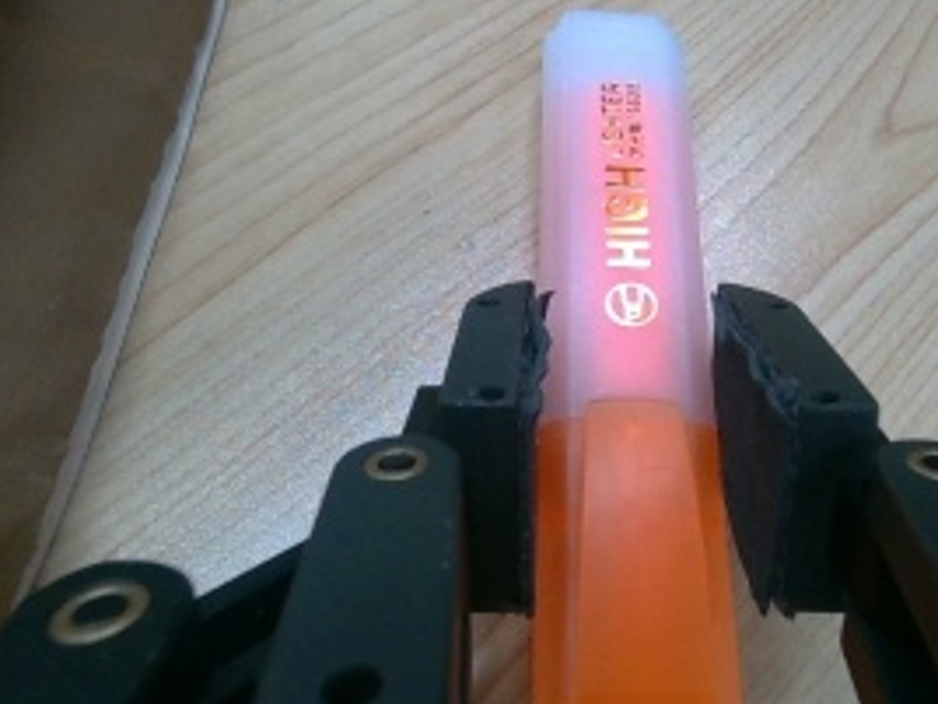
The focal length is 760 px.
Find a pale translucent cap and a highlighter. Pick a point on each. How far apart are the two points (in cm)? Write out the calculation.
Pale translucent cap: pixel (621, 236), depth ≈ 9.9 cm
Highlighter: pixel (635, 684), depth ≈ 7.6 cm
Gap across the image ≈ 4.9 cm
Depth gap = 9.9 − 7.6 = 2.3 cm
Distance = √(gap across the image² + depth gap²) = √(4.9² + 2.3²) = 5.4 cm
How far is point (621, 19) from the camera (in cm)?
12.4
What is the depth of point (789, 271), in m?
0.129
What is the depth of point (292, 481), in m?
0.105
